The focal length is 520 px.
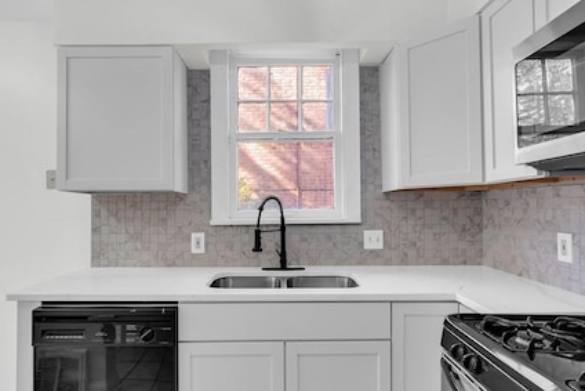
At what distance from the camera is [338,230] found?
284 cm

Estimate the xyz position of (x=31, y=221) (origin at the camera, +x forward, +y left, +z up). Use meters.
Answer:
(2.89, 1.47, -0.15)

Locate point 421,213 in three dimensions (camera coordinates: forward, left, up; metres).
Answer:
(2.85, -0.70, -0.10)

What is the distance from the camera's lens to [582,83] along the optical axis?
3.92 ft

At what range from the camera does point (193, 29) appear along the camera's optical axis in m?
2.47

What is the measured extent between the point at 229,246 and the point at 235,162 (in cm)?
46

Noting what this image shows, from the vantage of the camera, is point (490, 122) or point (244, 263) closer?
point (490, 122)

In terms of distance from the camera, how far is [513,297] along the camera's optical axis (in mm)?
1939

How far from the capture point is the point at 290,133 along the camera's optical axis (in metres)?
2.83

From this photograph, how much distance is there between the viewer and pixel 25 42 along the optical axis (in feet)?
9.52

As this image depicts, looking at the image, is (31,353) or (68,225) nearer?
(31,353)

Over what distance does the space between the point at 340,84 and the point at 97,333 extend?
1.73 meters

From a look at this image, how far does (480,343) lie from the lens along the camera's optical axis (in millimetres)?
1240

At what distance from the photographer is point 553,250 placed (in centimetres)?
210

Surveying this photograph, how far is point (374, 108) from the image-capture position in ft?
9.36

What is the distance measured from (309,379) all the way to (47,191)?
1.83 metres

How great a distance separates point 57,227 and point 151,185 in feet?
2.69

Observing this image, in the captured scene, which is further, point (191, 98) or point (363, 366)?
point (191, 98)

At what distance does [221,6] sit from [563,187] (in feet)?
5.61

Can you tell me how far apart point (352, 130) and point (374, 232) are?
22.3 inches

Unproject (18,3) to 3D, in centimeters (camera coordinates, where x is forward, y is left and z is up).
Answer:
(265, 141, 99)
